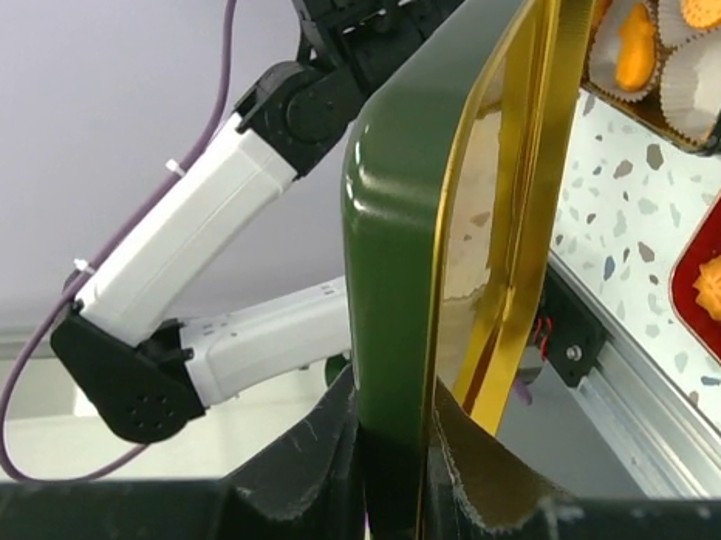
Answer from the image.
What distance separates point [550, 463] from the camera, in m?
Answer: 0.576 metres
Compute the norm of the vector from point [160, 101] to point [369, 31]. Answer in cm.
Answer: 34.5 centimetres
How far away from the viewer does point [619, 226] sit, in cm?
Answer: 49.1 centimetres
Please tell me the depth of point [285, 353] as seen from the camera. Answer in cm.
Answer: 50.1 centimetres
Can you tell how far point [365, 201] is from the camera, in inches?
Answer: 3.1 inches
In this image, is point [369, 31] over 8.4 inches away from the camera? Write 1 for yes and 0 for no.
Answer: 1
